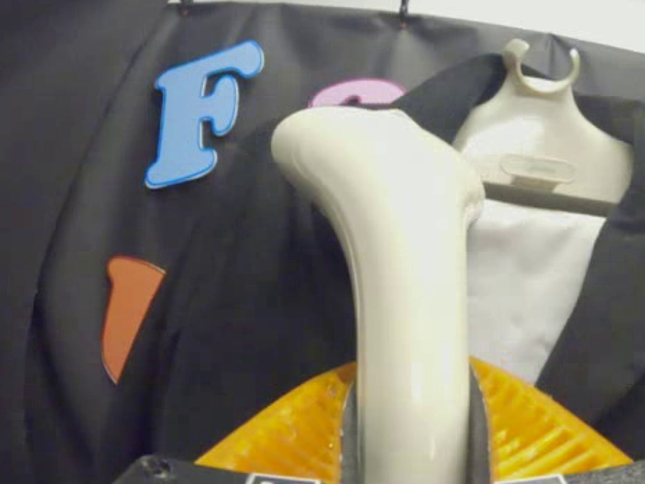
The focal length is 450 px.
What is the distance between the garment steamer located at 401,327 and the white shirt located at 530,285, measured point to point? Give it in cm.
11.6 cm
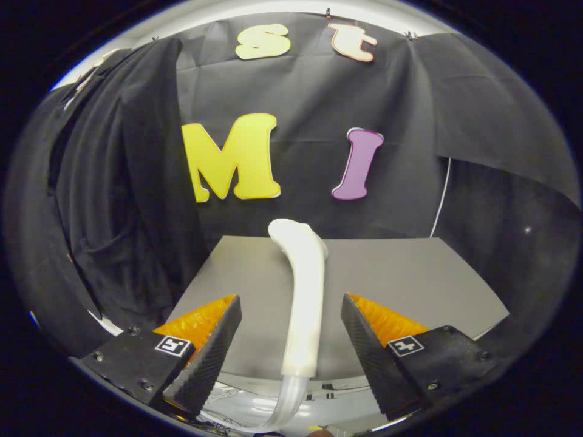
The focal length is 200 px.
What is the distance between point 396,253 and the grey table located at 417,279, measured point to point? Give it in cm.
9.4 cm
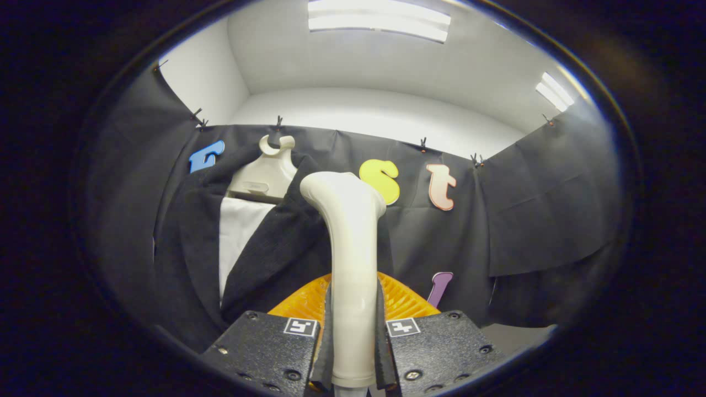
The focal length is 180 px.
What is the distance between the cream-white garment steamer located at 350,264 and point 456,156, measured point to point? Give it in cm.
107.5 cm
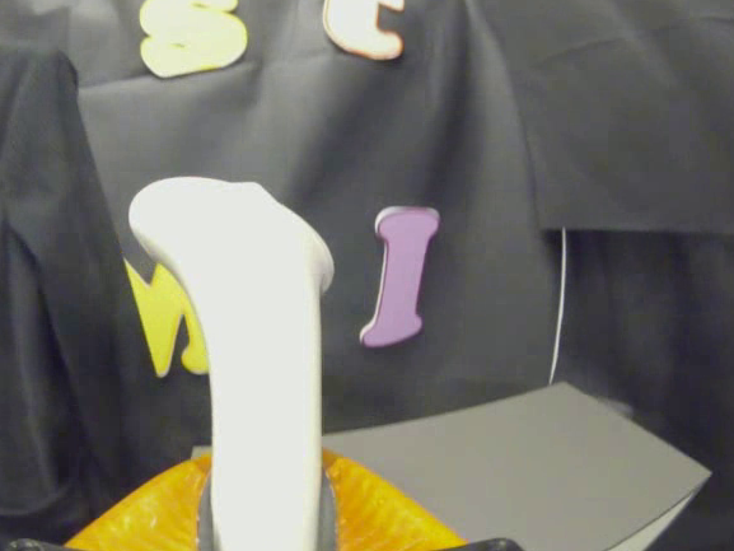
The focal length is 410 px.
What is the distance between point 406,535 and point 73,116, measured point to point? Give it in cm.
31.6 cm
